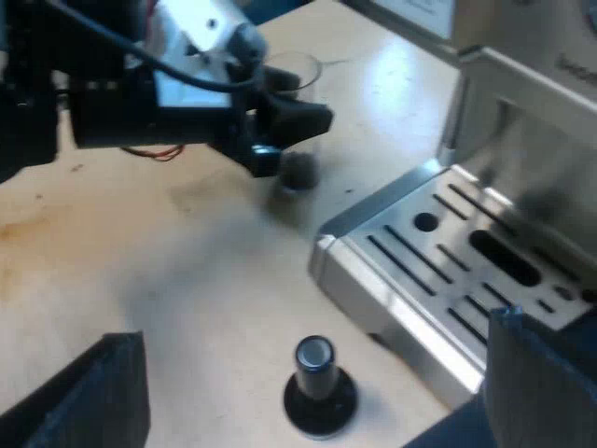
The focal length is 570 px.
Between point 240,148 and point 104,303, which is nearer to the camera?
point 240,148

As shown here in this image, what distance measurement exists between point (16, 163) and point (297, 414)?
0.226m

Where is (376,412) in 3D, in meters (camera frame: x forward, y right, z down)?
(0.379, 0.046, 0.118)

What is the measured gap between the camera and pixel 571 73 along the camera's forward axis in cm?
19.5

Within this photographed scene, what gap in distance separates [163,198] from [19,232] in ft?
0.425

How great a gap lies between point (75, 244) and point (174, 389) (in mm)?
178

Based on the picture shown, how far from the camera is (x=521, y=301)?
36.3 cm

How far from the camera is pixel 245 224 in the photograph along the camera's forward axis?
0.500 metres

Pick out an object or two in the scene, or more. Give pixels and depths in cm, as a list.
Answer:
- tamper [320, 408]: 36.5 cm

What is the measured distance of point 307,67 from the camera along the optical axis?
462 millimetres

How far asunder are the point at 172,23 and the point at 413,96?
1.009 ft

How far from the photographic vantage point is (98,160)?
22.51 inches

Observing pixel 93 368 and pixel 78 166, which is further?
pixel 78 166

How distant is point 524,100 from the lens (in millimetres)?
216

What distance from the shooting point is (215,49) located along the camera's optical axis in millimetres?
357

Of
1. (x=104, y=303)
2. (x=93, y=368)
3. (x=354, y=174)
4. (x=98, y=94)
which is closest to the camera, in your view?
(x=93, y=368)

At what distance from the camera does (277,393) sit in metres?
0.393

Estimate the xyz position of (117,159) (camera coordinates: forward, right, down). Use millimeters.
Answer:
(571, -189, -75)
